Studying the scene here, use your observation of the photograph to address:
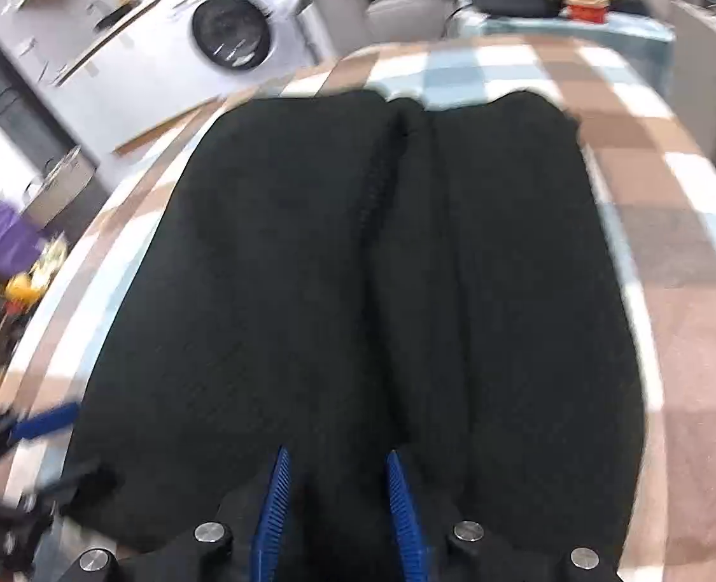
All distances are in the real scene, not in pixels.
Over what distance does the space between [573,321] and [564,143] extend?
11.6cm

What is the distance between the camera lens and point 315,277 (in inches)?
6.65

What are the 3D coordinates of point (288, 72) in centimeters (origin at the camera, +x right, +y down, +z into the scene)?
(-41.0, -142.4, 219.9)

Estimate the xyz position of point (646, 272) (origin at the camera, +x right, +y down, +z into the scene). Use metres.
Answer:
(0.150, -0.018, 0.164)

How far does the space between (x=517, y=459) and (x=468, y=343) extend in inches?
1.82

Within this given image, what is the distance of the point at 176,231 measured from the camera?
0.226 meters

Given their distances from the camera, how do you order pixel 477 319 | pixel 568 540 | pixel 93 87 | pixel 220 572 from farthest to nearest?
pixel 93 87
pixel 477 319
pixel 568 540
pixel 220 572

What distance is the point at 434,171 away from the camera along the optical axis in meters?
0.193

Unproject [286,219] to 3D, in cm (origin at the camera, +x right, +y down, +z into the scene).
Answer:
(-3.6, -3.7, 19.7)

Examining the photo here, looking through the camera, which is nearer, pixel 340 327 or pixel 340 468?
pixel 340 468

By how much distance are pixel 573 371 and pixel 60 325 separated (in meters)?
0.406

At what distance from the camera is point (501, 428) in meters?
0.122

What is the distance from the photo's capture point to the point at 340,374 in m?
0.143

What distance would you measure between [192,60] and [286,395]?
114.16 inches

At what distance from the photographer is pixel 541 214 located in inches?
6.39

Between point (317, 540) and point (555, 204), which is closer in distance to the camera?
point (317, 540)

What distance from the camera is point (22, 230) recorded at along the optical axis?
1300 millimetres

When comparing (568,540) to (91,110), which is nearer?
(568,540)

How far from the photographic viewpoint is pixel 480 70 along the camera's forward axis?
37.1cm

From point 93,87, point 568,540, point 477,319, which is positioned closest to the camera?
point 568,540

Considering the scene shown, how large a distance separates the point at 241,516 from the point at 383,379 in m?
0.079

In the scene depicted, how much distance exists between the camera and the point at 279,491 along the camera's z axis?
0.285 feet

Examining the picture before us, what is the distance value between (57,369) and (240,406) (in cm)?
23.1
